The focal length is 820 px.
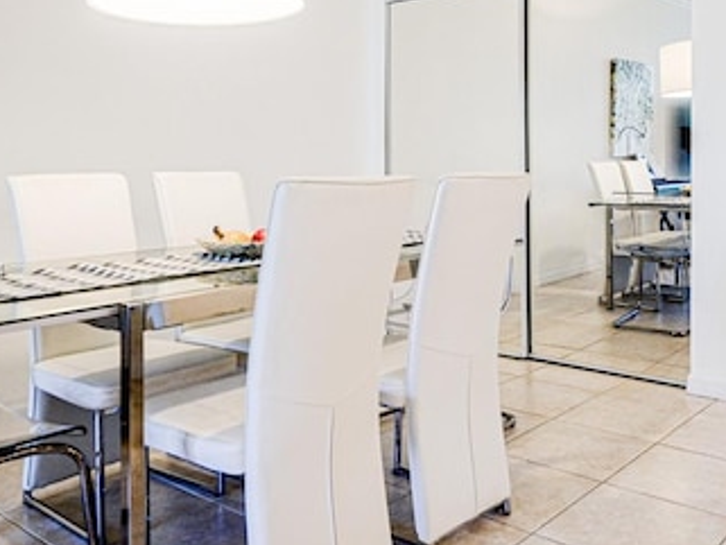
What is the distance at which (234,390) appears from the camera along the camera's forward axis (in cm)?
208

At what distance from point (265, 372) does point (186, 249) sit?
1.17 meters

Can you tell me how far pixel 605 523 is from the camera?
227 centimetres

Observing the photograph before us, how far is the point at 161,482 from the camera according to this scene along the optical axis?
2.73 metres

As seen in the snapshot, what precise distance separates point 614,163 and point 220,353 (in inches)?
124

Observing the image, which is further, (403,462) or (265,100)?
(265,100)

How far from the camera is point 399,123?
478 cm

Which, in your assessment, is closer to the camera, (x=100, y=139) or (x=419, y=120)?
(x=100, y=139)

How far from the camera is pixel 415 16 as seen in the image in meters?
4.64

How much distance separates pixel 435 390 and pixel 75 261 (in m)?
1.15

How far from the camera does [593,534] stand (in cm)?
220

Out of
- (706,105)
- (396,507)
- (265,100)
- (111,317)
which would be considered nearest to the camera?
(111,317)

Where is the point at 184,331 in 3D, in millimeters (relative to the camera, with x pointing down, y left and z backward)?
(198, 592, -2815)

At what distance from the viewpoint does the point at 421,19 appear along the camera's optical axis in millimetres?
4621

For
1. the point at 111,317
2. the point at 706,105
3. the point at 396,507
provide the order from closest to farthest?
the point at 111,317, the point at 396,507, the point at 706,105

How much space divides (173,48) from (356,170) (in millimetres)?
1350

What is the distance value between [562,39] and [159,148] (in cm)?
229

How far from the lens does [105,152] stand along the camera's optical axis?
361 cm

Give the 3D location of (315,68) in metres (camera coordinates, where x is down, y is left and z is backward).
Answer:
(-1.11, 0.25, -4.51)

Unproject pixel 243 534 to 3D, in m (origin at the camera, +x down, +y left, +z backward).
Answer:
(0.74, 0.33, -2.33)

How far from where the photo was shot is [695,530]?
220 cm

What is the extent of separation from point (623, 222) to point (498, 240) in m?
2.82
